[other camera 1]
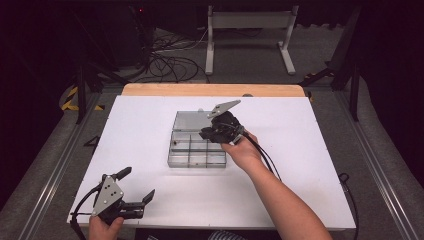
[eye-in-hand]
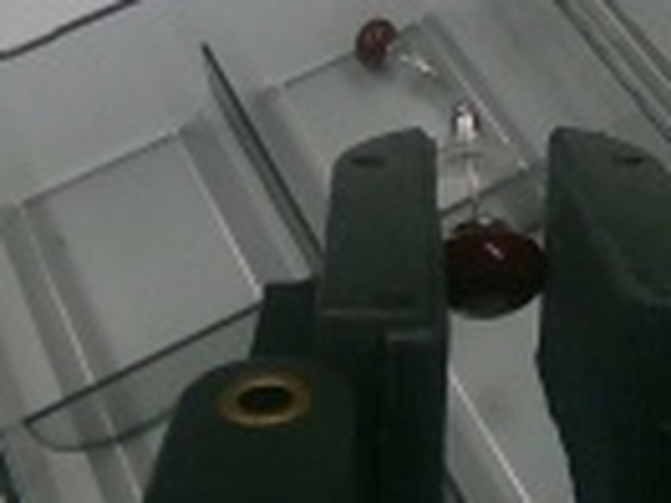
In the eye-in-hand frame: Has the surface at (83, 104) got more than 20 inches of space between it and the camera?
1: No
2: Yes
1
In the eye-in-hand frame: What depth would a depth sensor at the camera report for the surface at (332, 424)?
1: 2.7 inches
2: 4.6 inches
1
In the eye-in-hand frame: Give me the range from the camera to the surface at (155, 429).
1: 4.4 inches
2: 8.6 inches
2
